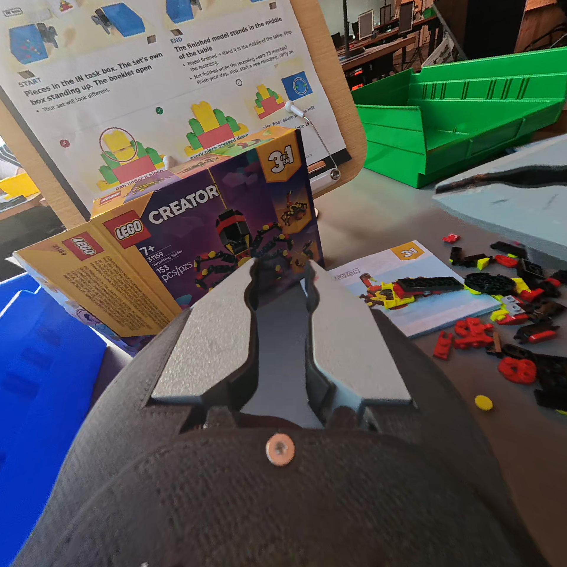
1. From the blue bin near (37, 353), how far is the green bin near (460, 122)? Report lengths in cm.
67
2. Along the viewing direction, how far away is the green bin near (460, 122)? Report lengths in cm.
43
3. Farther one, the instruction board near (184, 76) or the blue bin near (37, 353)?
instruction board
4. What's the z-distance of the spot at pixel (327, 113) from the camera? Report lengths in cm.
28
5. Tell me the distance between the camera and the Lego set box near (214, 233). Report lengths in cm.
19
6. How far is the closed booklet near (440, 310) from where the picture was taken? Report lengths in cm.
19
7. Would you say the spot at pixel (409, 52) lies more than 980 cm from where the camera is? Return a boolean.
False
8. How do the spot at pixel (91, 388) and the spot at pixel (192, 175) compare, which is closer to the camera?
spot at pixel (192, 175)
